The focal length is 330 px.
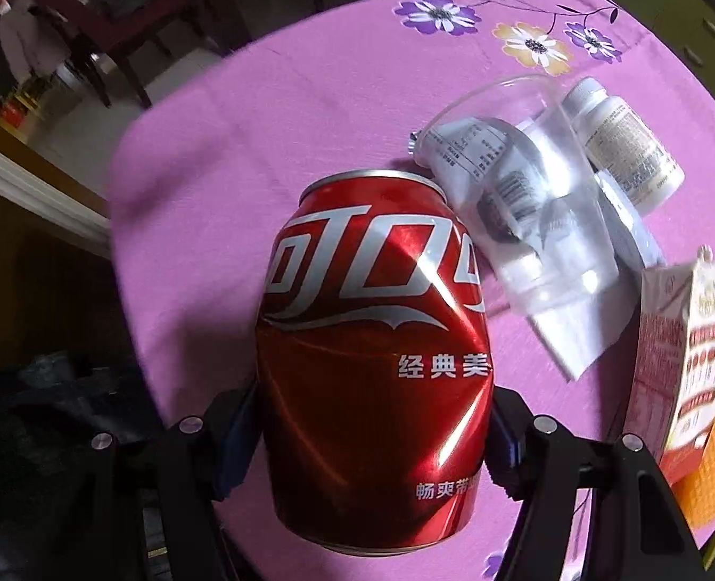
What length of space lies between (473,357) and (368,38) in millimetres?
225

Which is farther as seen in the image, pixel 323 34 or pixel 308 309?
pixel 323 34

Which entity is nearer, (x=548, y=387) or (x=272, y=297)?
(x=272, y=297)

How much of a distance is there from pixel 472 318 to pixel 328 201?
51 millimetres

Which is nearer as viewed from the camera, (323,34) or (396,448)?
(396,448)

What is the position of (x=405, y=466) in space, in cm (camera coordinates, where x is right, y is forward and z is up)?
(1.2, 7.1, -4.3)

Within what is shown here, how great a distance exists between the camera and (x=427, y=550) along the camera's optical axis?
0.394ft

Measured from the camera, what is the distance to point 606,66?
16.5 cm

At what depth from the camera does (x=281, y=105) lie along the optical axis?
0.581ft

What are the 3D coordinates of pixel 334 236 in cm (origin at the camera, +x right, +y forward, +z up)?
(-0.6, 8.6, 1.4)

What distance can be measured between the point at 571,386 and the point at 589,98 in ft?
0.494

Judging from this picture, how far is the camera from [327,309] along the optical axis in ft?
0.275

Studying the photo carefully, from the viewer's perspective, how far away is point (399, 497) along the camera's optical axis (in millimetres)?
69

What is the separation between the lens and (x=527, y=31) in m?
0.178

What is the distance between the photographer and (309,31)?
193mm

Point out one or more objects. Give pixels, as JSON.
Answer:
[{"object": "cup", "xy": [535, 205]}]

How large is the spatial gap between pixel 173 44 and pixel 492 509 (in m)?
1.867

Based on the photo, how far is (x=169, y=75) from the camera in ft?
3.357
